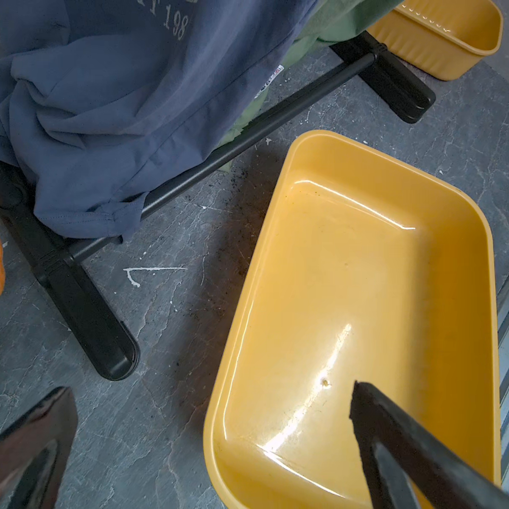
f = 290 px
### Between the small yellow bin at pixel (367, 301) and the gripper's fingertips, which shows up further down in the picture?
the gripper's fingertips

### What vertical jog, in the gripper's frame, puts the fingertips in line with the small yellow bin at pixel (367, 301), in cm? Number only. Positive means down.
+12.3

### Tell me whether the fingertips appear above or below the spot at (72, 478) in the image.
above

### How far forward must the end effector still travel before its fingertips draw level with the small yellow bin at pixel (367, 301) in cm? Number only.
21.2

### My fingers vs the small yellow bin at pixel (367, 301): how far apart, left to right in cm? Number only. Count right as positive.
+18.5

